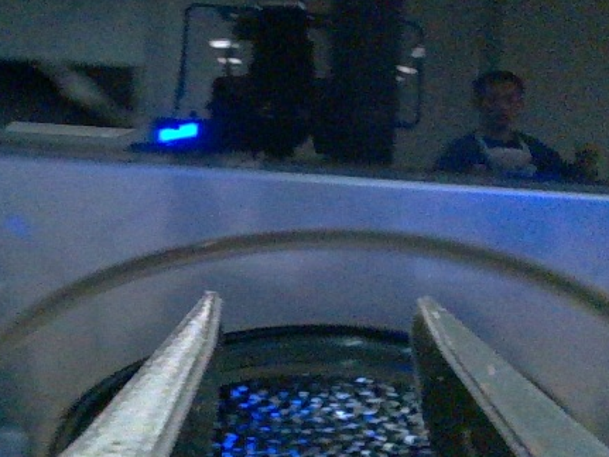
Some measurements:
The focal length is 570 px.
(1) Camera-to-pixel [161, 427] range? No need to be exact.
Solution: 7 cm
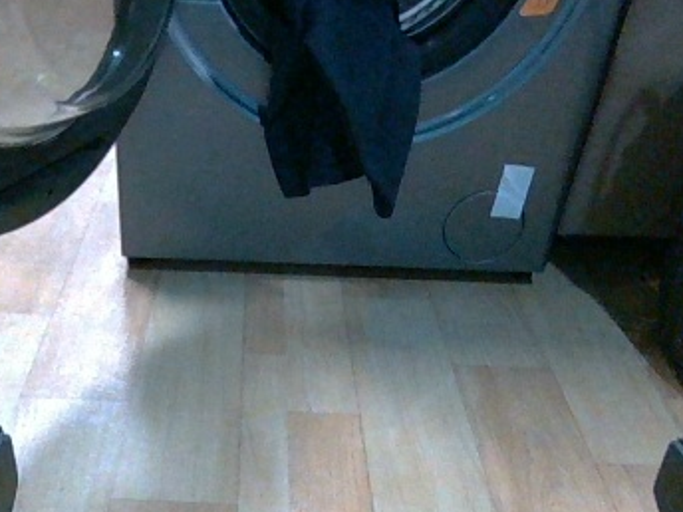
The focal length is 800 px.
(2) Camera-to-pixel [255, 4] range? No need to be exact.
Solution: 95 cm
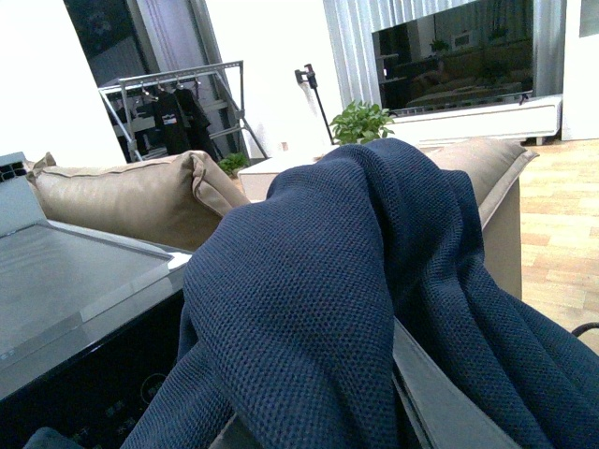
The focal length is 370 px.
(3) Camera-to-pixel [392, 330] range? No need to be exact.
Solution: 7 cm
